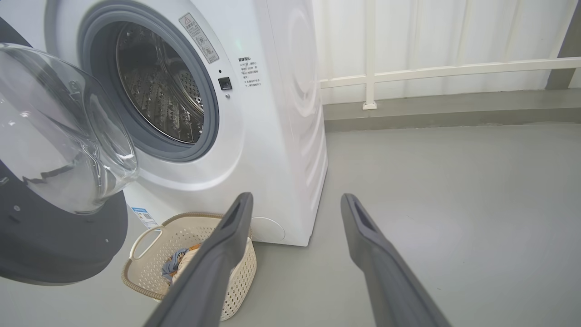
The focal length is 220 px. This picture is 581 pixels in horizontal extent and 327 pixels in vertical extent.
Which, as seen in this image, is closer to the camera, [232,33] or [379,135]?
[232,33]

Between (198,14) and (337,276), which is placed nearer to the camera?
(198,14)

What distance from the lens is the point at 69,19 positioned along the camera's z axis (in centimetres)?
42.1

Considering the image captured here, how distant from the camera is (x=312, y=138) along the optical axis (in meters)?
0.67

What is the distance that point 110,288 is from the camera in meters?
0.67

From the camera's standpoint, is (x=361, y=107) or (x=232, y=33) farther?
(x=361, y=107)

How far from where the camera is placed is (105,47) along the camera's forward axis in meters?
0.49

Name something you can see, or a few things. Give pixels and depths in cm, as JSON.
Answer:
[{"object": "low kerb", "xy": [431, 113], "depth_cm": 105.2}]

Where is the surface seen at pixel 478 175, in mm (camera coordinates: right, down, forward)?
(662, -23, 761)

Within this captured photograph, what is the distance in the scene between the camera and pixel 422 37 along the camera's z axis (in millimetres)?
1027

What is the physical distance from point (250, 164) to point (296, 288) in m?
0.34

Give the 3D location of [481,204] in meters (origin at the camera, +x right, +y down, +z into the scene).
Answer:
(0.584, 0.068, 0.660)

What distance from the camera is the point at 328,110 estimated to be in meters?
1.33

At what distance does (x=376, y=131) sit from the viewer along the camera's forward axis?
1.16 meters

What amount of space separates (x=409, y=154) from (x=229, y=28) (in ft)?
2.80

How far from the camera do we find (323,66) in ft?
4.01

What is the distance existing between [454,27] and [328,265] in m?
1.18

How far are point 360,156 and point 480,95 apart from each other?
0.76 metres
